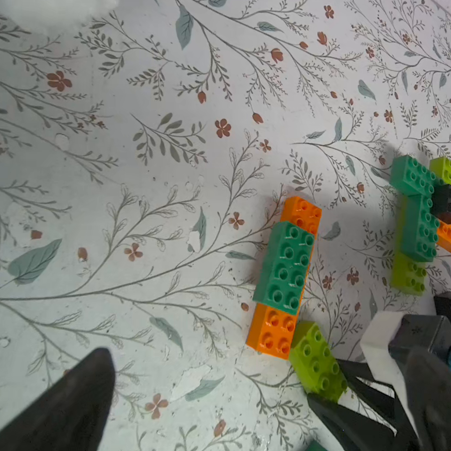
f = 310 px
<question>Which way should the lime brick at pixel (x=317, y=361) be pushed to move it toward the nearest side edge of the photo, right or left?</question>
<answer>right</answer>
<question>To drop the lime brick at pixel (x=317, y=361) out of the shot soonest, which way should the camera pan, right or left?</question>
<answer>left</answer>
